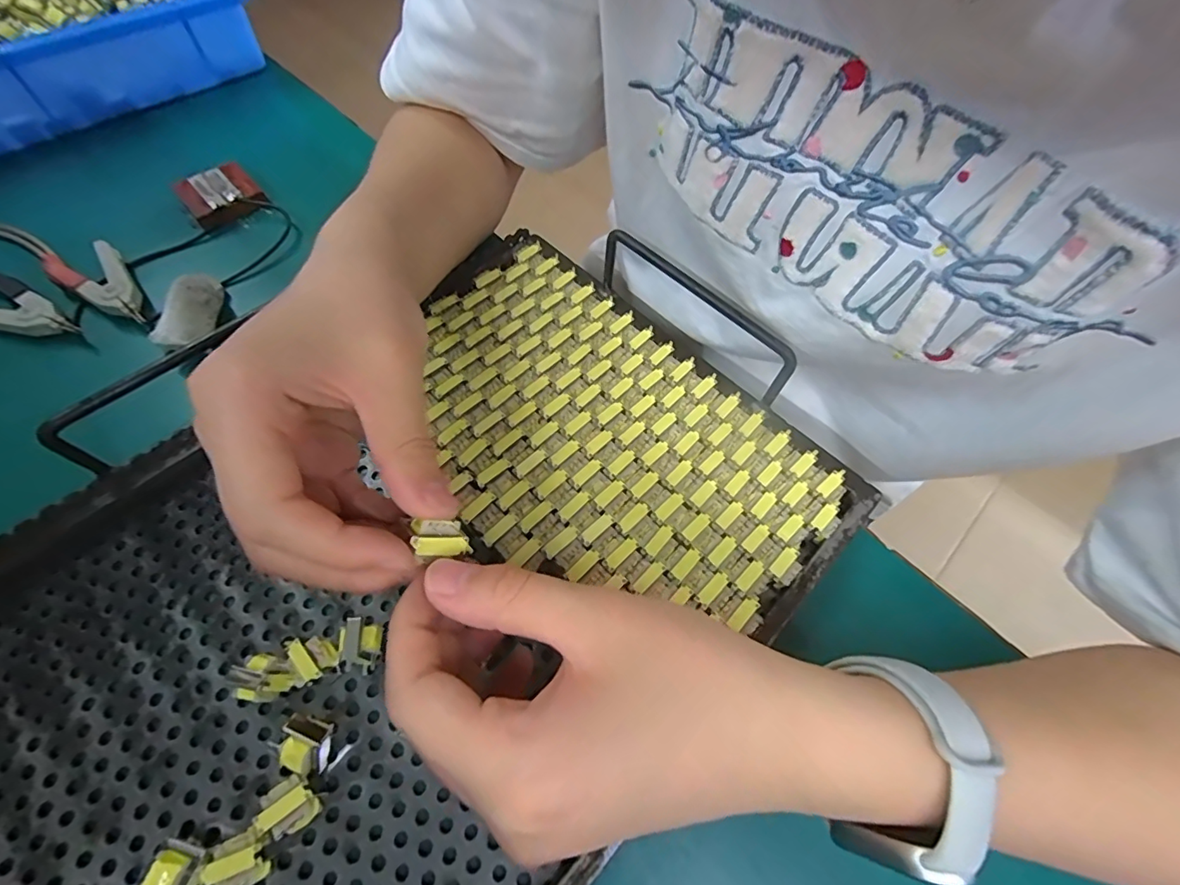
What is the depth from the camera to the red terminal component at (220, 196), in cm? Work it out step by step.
Opposite edges: (187, 211), (252, 179)
Real span across the view ≈ 5.3 cm
Span in the image = √((252 - 187)² + (211 - 179)²) = 72 px
Focal length ≈ 500 px
Depth = focal length · real span / span in the image = 500 · 5.3 / 72 = 36.8 cm
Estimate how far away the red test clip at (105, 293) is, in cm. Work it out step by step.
Opposite edges: (41, 255), (148, 320)
Real span across the view ≈ 8.1 cm
Span in the image = √((148 - 41)² + (320 - 255)²) = 125 px
Depth = focal length · real span / span in the image = 500 · 8.1 / 125 = 32.4 cm
